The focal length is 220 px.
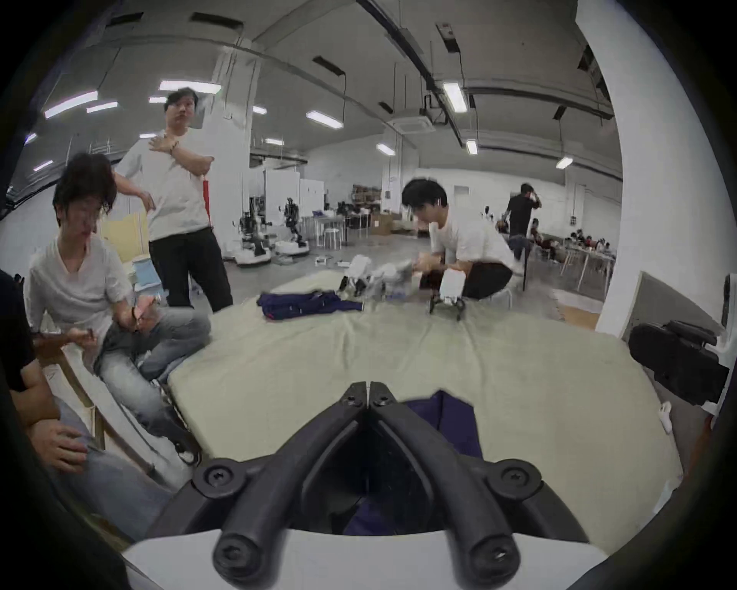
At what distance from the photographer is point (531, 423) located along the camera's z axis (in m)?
0.37

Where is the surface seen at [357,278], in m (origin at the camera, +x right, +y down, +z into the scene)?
(-0.058, -0.088, 1.092)

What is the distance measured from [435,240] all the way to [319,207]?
477.9 centimetres

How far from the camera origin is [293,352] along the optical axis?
63.9cm

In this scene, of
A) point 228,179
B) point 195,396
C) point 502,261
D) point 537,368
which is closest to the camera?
point 195,396

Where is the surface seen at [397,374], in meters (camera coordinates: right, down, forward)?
(0.078, 0.214, 0.562)

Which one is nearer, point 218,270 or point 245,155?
point 218,270

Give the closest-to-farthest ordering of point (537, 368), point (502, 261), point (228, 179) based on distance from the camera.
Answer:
1. point (537, 368)
2. point (502, 261)
3. point (228, 179)

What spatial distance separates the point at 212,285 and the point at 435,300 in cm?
125.6

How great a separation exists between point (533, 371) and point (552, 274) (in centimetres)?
498.3

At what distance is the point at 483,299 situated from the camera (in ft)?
3.57

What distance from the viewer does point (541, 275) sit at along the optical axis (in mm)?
3624

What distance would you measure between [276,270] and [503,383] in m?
3.28

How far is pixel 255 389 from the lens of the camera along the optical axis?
48.6cm

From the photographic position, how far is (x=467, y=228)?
43.27 inches

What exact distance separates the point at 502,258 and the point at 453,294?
47.9cm

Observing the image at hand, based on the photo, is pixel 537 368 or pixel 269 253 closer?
pixel 537 368

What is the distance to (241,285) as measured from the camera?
101.82 inches

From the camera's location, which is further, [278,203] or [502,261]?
[278,203]

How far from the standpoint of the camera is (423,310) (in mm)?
933

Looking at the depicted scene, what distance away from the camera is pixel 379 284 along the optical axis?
1062mm

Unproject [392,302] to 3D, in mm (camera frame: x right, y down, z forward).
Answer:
(112, 30, 1013)

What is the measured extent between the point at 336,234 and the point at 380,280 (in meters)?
4.19
